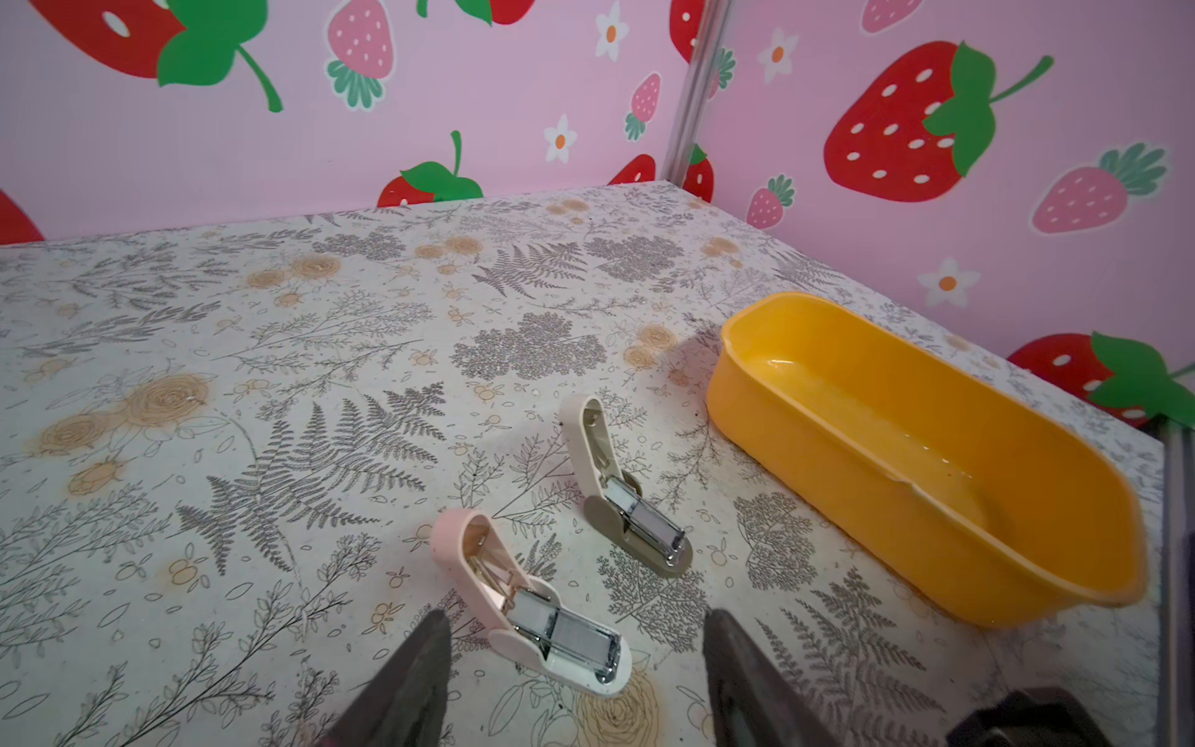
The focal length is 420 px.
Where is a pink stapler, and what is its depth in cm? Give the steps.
Location: (541, 634)
Edges: (432, 532), (616, 694)
Size in the image = sqrt((616 - 432)^2 + (694 - 532)^2) = 245 px
Actual size: about 10.8 cm
Depth = focal length * actual size / size in the image = 420 * 10.8 / 245 = 18.5 cm
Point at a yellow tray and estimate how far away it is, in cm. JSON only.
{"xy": [956, 480], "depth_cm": 33.0}
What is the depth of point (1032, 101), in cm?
46.3
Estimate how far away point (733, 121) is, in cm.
72.2
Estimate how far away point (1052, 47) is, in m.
0.442
